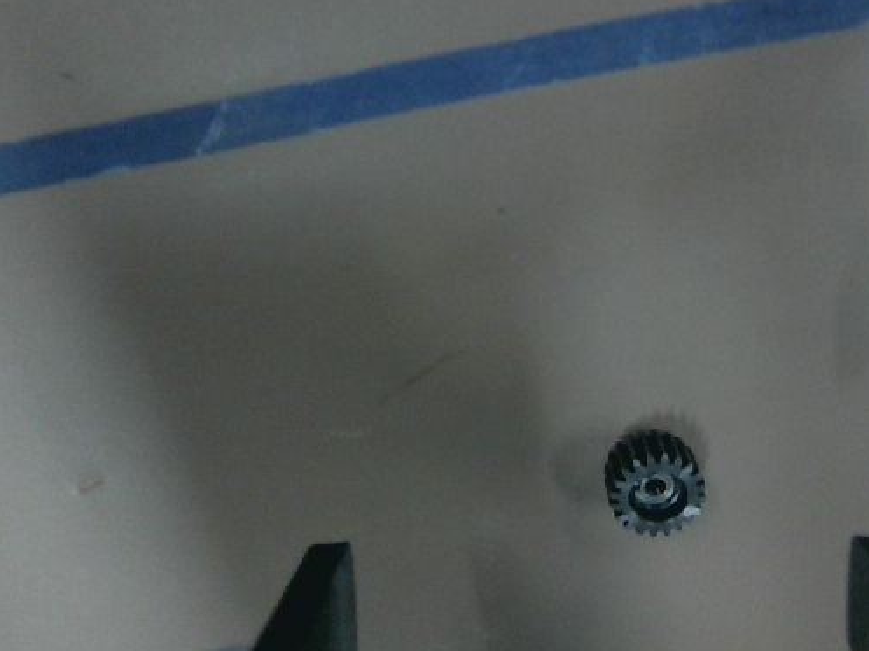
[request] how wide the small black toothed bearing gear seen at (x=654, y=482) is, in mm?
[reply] 22 mm
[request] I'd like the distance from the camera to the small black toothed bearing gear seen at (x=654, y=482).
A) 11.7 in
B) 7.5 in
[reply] B
